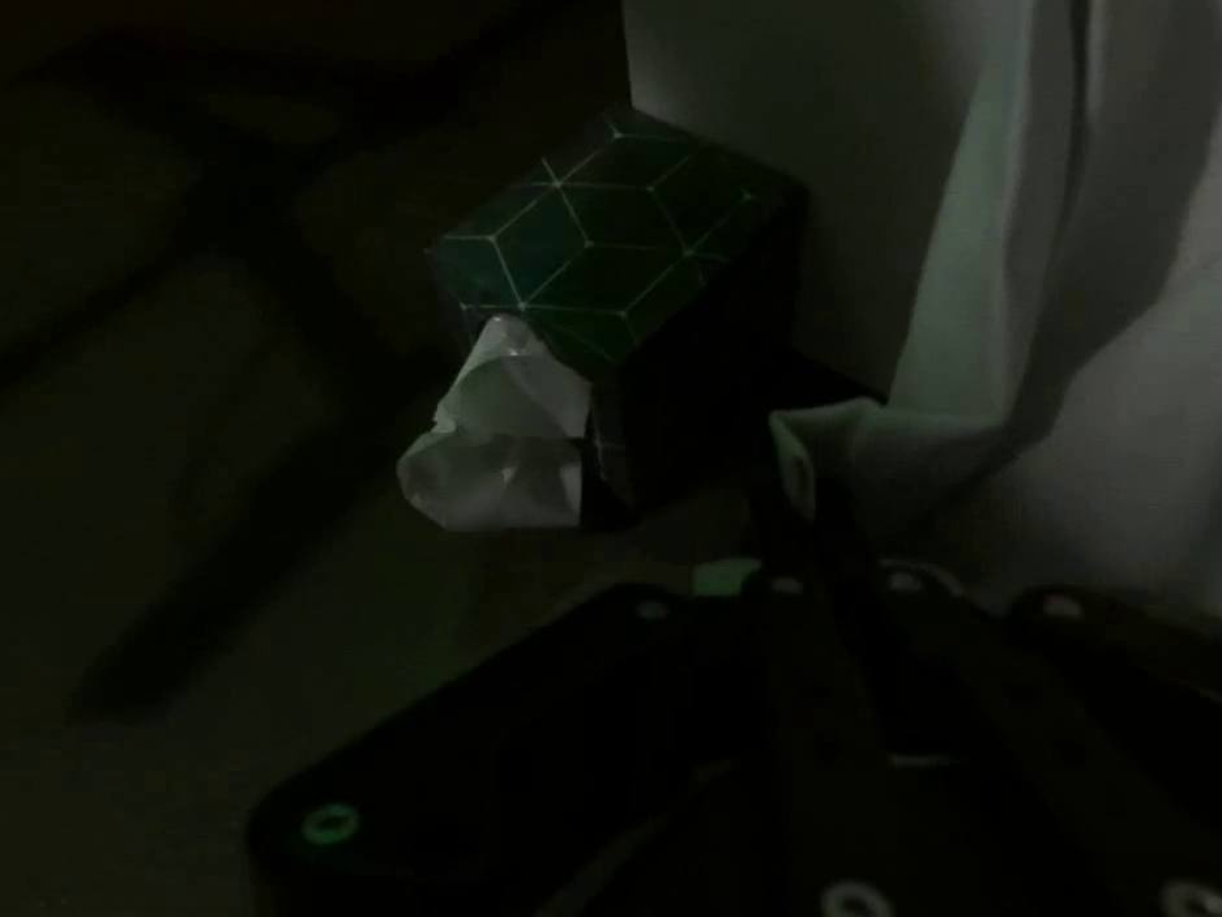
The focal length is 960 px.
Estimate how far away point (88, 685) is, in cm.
45.7
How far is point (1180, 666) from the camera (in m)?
0.108
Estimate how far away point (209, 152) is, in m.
0.702
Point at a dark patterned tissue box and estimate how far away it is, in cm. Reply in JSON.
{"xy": [631, 248], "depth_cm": 41.3}
